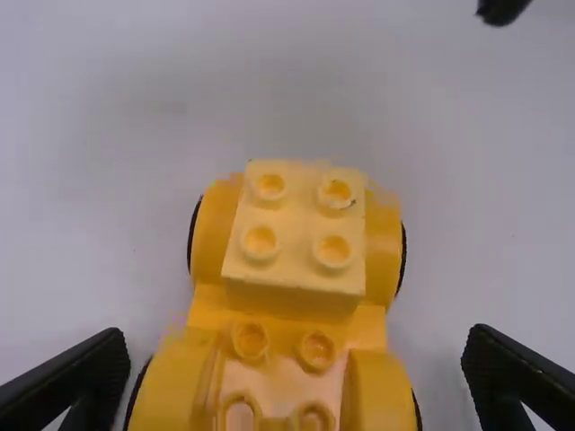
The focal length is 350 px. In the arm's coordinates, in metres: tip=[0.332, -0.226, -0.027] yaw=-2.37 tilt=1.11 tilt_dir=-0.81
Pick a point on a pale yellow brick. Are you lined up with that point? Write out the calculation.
Pale yellow brick: at (295, 229)
Going straight down, the gripper lands at: (297, 346)
Error right in the image ≈ 0.000 m
Error up in the image ≈ 0.017 m
Image right, in the arm's axes = (cos(yaw), sin(yaw)) = (cos(-2.37), sin(-2.37)) = (-0.717, -0.697)
Image up, in the arm's axes = (-sin(yaw), cos(yaw)) = (0.697, -0.717)
Move = error right · image right + error up · image up = 0.000 · (-0.717, -0.697) + 0.017 · (0.697, -0.717) = (0.012, -0.012) m
New position = tip + move = (0.332, -0.226) + (0.012, -0.012) = (0.344, -0.238) m
Distance to move = √(0.012² + (-0.012)²) = 0.017 m
Lined up (within 0.02 m)? 0.017 < 0.02, so yes
